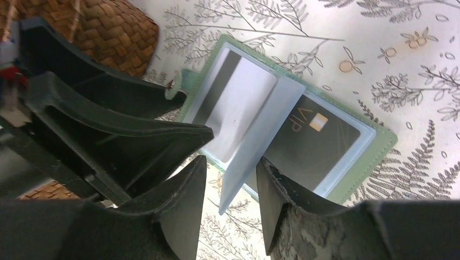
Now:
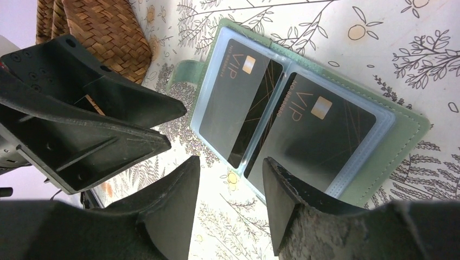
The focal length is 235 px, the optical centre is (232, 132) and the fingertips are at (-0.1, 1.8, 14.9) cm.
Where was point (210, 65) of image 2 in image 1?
[209, 75]
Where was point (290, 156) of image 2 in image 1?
[286, 159]
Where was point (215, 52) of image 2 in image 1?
[215, 63]
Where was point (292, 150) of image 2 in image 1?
[289, 154]
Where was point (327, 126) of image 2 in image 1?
[322, 136]
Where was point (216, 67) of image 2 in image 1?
[215, 78]
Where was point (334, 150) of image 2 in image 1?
[326, 155]
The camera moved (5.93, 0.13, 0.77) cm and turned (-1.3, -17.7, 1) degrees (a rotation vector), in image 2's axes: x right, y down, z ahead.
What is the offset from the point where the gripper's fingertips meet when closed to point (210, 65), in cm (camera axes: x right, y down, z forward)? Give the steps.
In image 1: (209, 75)
Lens distortion: small
Corrected for the turn = (209, 75) rotated by (1.3, 17.7, -1) degrees = (281, 68)
Shift in x = 281 - 210 = 71 px
Pixels from centre = 281 - 232 = 49 px
Depth = (focal length · move right - pixels from centre · move ahead) / shift = (235 · 5.93 - 49 · 0.77) / 71 = (1393.55 - 37.73) / 71 = 1355.82 / 71 = 19.1 cm
Right of the camera = (x - centre x) · depth / focal length = (210 - 232) · 19.1 / 235 = -1.8 cm
Down from the camera = (y - centre y) · depth / focal length = (65 - 132) · 19.1 / 235 = -5.4 cm
Offset = (right, down, depth) - fingertips = (-1.8, -5.4, 19.1) - (-0.1, 1.8, 14.9) = (-1.7, -7.2, 4.2) cm
Would the fingertips close on that exact spot? no
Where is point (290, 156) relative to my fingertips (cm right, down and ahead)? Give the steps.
In image 1: (286, 159)
Lens distortion: small
Corrected for the turn = (286, 159) rotated by (1.3, 17.7, -1) degrees = (371, 155)
Shift in x = 371 - 290 = 81 px
Pixels from centre = 371 - 232 = 139 px
Depth = (focal length · move right - pixels from centre · move ahead) / shift = (235 · 5.93 - 139 · 0.77) / 81 = (1393.55 - 107.03) / 81 = 1286.52 / 81 = 15.9 cm
Right of the camera = (x - centre x) · depth / focal length = (290 - 232) · 15.9 / 235 = 3.9 cm
Down from the camera = (y - centre y) · depth / focal length = (156 - 132) · 15.9 / 235 = 1.6 cm
Offset = (right, down, depth) - fingertips = (3.9, 1.6, 15.9) - (-0.1, 1.8, 14.9) = (4.0, -0.2, 1.0) cm
Would the fingertips close on that exact spot? maybe
